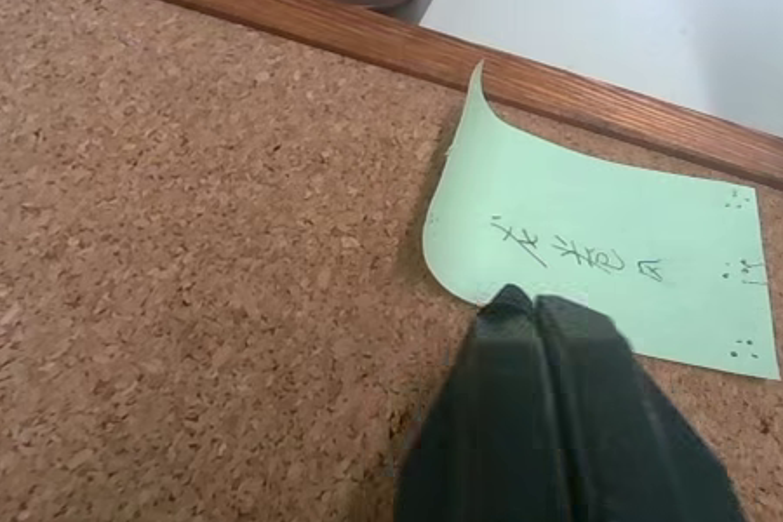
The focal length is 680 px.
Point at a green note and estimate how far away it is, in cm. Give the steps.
Location: (616, 251)
Opposite edges: (442, 173), (768, 281)
Apparent size = √((768 - 442)² + (281 - 173)²) = 343 px
Actual size ≈ 6.8 cm
Distance = focal length · actual size / apparent size = 680 · 6.8 / 343 = 13.5 cm
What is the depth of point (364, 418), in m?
0.10
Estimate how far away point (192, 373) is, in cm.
9.8
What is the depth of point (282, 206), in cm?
12.3
